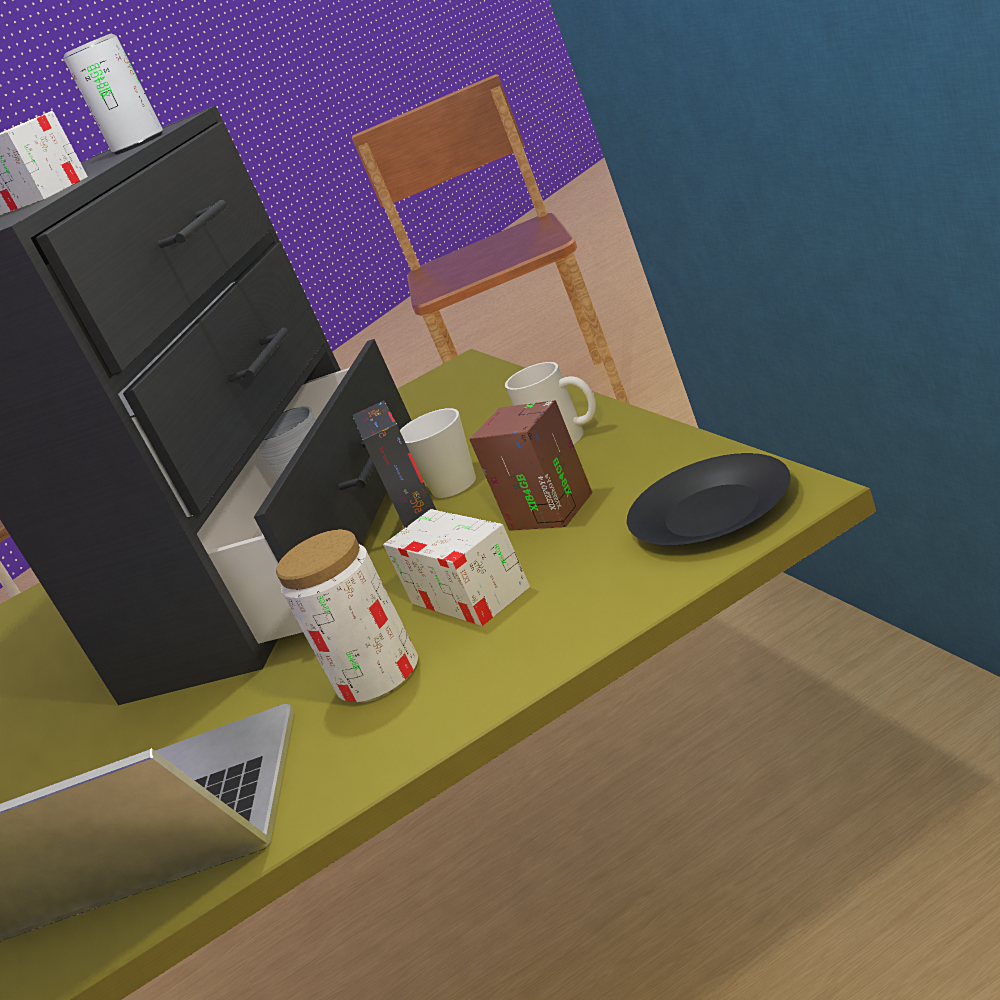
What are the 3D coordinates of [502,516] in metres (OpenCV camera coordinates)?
(0.003, 0.019, 1.429)

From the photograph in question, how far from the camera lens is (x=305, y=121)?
4683 millimetres

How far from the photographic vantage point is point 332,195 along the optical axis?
478.3 cm

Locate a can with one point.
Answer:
[113, 94]

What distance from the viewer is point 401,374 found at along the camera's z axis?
13.778ft

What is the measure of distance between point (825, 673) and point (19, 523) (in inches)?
49.52

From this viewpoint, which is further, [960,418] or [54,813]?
[960,418]

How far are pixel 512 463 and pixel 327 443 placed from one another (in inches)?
9.73

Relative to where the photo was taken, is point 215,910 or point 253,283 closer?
point 215,910

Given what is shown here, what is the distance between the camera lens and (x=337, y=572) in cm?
112.6

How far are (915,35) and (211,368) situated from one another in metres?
0.843

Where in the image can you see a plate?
[708, 499]

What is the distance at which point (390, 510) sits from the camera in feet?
5.147

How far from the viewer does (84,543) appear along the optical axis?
1.277m

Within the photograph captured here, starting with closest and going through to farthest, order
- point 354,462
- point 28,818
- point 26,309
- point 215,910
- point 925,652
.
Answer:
point 28,818
point 215,910
point 26,309
point 354,462
point 925,652

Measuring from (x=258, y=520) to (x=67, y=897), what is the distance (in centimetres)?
40.4

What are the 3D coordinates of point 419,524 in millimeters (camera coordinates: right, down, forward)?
(-85, 26, 1300)

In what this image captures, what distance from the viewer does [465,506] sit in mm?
1492

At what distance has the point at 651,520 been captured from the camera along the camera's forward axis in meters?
1.262
